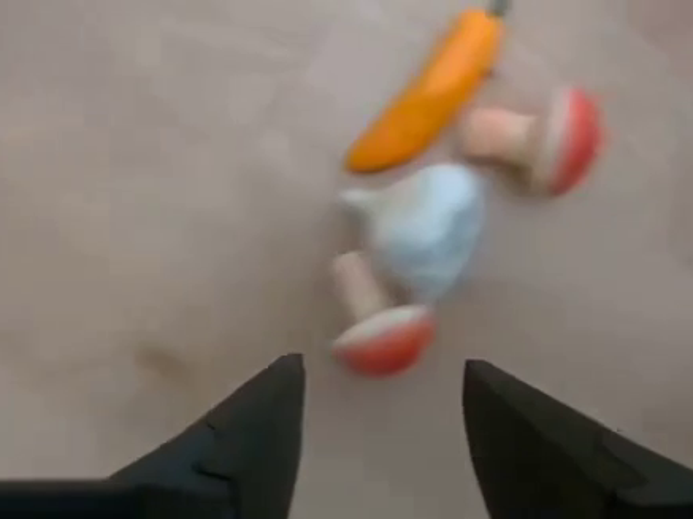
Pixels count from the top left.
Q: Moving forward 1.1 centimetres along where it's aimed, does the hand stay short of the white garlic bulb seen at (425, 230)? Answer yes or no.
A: yes
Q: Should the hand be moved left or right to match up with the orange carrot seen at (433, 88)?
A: The orange carrot seen at (433, 88)? right.
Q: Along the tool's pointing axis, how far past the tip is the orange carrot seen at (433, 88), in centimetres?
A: 5.3 centimetres ahead.
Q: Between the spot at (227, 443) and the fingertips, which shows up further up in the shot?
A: In the shot, the fingertips appear further up.
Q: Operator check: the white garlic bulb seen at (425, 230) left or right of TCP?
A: Right!
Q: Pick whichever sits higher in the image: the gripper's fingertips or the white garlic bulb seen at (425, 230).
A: In the image, the white garlic bulb seen at (425, 230) appears higher than the gripper's fingertips.
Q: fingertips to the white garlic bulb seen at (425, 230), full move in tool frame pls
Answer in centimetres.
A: The gripper should go 1.0 centimetres right, 2.5 centimetres up and 2.4 centimetres forward.
